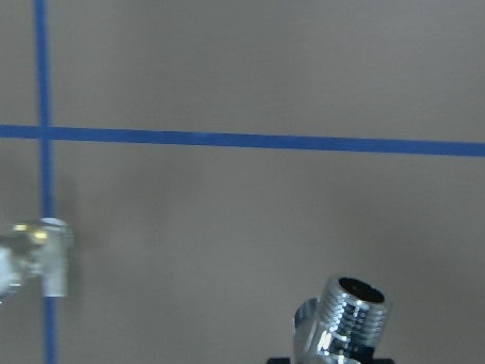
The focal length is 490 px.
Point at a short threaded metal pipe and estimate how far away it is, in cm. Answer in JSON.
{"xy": [343, 317], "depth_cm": 14.7}
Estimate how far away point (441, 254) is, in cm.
35.6
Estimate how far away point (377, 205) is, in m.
0.36
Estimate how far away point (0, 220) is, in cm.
39.1
